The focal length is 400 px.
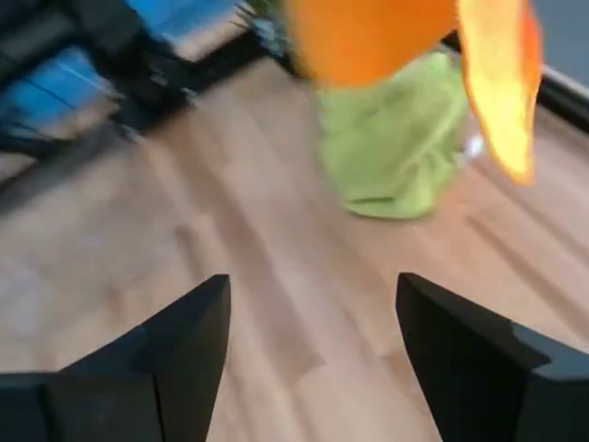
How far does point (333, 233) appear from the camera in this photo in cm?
41.5

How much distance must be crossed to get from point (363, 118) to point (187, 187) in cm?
24.1

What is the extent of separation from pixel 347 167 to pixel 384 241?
94mm

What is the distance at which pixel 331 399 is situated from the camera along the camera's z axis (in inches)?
12.93

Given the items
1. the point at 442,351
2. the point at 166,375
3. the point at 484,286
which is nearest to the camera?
the point at 166,375

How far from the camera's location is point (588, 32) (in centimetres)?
149.5

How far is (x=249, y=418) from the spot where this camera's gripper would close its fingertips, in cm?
27.8

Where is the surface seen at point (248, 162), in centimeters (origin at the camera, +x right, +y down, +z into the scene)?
(-6.0, -7.5, 51.1)

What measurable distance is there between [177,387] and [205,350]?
1.5cm

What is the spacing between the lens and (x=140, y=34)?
514 millimetres

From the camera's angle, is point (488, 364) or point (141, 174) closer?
point (488, 364)

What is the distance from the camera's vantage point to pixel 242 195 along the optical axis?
0.482 metres

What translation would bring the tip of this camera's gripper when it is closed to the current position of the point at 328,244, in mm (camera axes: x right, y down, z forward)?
(28, 5, 301)

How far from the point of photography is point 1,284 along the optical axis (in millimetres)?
529

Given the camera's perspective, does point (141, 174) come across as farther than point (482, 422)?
Yes

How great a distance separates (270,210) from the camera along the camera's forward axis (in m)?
0.457

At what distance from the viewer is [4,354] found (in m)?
0.460

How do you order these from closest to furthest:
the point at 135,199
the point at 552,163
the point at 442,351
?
the point at 442,351
the point at 552,163
the point at 135,199

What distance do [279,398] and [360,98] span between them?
340 mm

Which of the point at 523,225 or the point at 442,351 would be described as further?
the point at 523,225

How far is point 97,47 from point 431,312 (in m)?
0.555

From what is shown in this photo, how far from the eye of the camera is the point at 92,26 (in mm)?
483

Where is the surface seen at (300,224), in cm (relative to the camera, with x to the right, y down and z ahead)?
(0.6, 0.3, 43.5)

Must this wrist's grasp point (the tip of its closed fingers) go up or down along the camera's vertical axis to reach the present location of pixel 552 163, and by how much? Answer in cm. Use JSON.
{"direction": "up", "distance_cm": 7.3}

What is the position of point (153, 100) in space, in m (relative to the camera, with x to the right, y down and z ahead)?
(-0.211, -0.181, 0.587)

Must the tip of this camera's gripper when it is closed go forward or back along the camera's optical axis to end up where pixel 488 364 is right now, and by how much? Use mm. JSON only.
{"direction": "back", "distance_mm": 42}

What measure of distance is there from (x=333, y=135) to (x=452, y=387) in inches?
15.92
